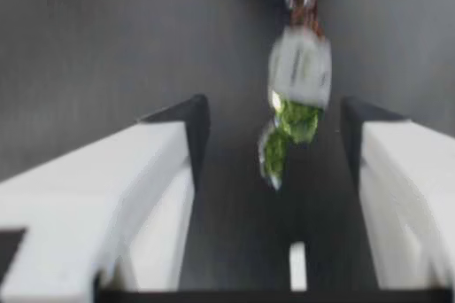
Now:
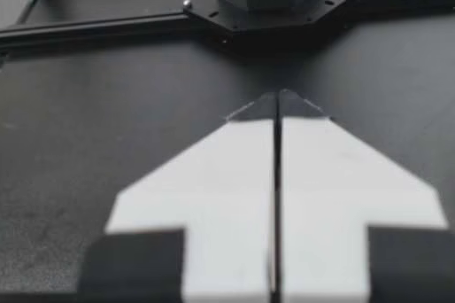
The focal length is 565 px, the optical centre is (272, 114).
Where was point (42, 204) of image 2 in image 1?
[37, 146]
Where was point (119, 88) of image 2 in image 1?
[114, 13]
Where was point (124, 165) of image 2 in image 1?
[122, 105]
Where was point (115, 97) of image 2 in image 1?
[110, 25]
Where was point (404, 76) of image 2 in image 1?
[420, 11]
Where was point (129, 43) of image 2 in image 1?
out of view
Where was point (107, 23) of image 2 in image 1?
out of view
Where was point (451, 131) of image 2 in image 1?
out of view
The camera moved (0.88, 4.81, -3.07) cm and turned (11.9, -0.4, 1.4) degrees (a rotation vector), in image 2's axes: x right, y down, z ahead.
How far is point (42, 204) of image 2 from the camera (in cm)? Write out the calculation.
Match in image 1: (37, 146)
Lens distortion: small
Without the rotation = (37, 146) rotated by (-11.9, 0.4, -1.4) degrees = (36, 273)
Disparity in y = 273 − 204 = 69 px
Pixels from centre = 273 − 114 = 159 px
Depth = (focal length × move down − pixels from centre × move ahead) ÷ disparity = (565 × 4.81 − 159 × (-3.07)) ÷ 69 = (2717.65 − (-488.13)) ÷ 69 = 3205.78 ÷ 69 = 46.5 cm
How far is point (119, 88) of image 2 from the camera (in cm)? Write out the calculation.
Match in image 1: (114, 13)
Lens distortion: small
Without the rotation = (114, 13) rotated by (-11.9, 0.4, -1.4) degrees = (120, 135)
Disparity in y = 135 − 88 = 47 px
Pixels from centre = 135 − 114 = 21 px
Depth = (focal length × move down − pixels from centre × move ahead) ÷ disparity = (565 × 4.81 − 21 × (-3.07)) ÷ 47 = (2717.65 − (-64.47)) ÷ 47 = 2782.12 ÷ 47 = 59.2 cm
